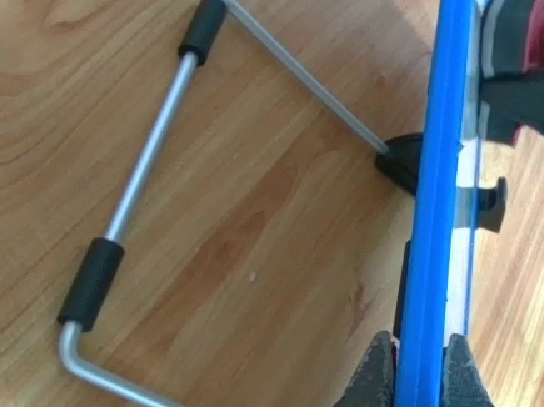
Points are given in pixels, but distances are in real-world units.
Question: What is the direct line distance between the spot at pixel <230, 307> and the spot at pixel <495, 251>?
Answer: Approx. 7.7in.

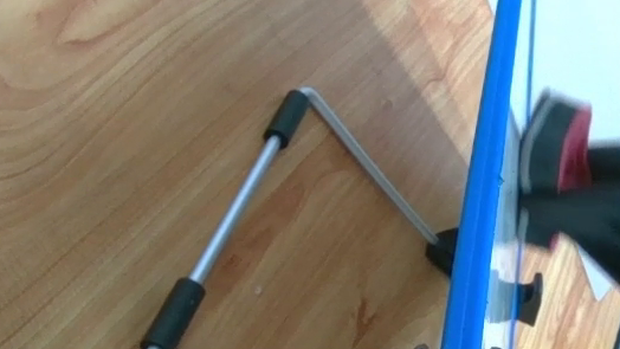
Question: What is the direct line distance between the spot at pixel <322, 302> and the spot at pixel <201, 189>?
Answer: Approx. 2.8in.

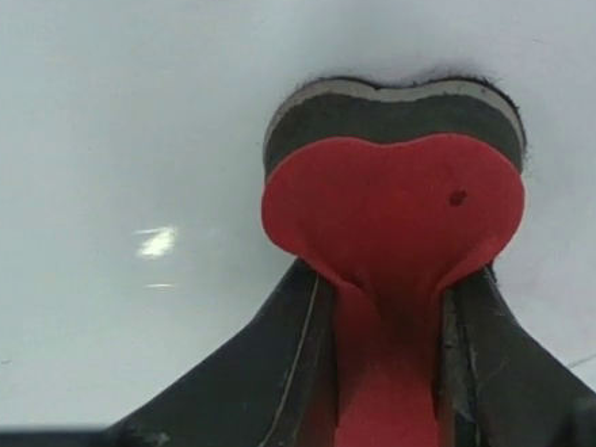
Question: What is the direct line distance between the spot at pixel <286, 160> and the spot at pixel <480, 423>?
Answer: Approx. 1.9in.

